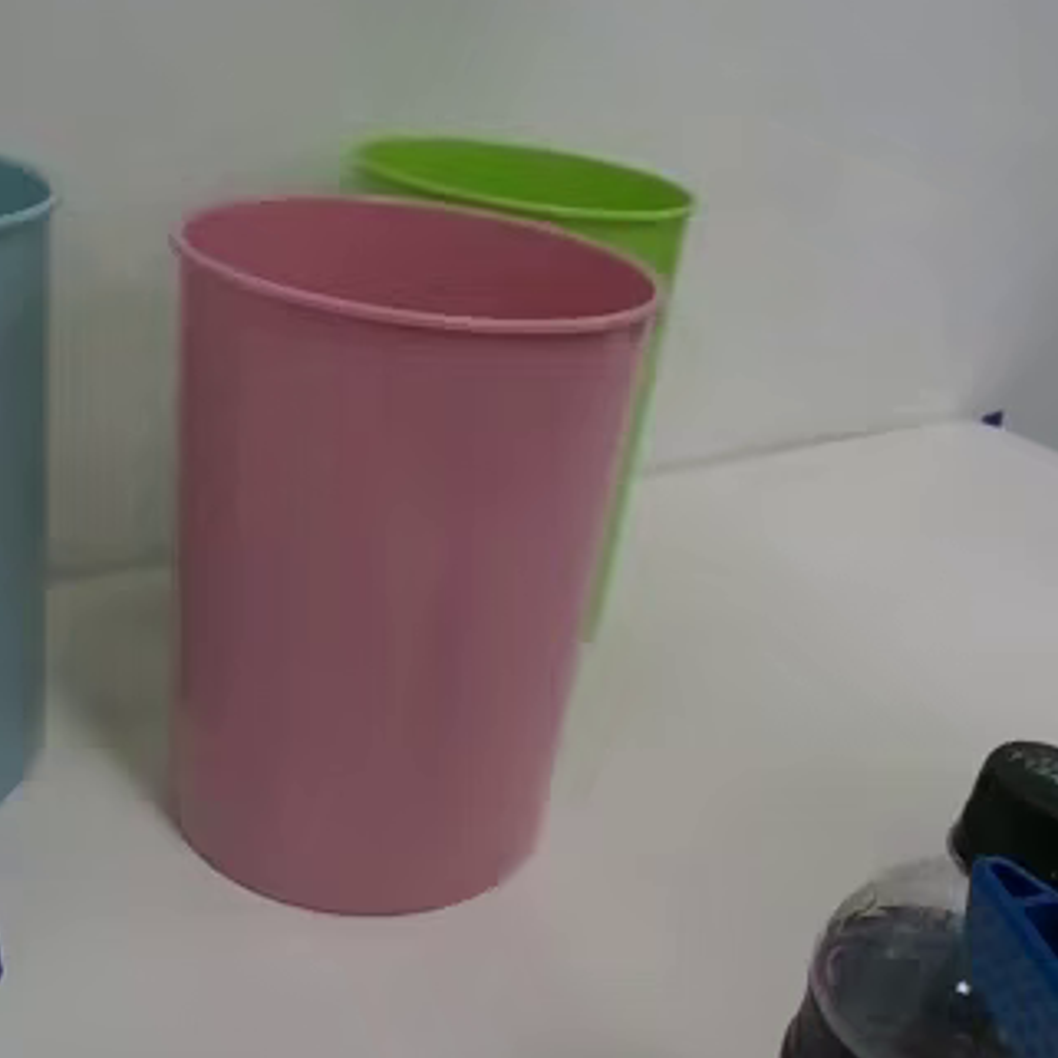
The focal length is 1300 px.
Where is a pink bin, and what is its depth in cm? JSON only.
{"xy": [397, 489], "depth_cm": 38.7}
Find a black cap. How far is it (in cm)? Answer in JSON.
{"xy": [1049, 812], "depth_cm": 25.1}
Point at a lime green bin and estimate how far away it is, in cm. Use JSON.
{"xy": [647, 219], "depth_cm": 55.5}
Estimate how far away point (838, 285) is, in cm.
92.7
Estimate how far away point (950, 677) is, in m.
0.689
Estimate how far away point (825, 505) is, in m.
0.886
